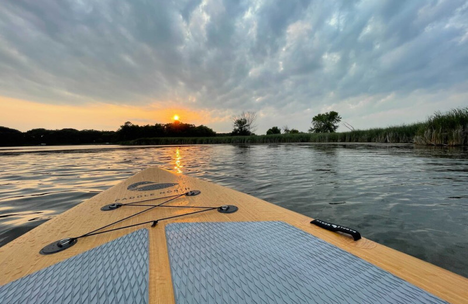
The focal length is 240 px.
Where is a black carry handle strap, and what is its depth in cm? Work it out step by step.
Location: (337, 228)
Endpoints: (310, 221), (360, 235)
Span in pixels = √((360 - 310)² + (235 - 221)²) = 52 px
True span ≈ 17.0 cm
Depth = focal length · true span / span in pixels = 240 · 17.0 / 52 = 78.5 cm
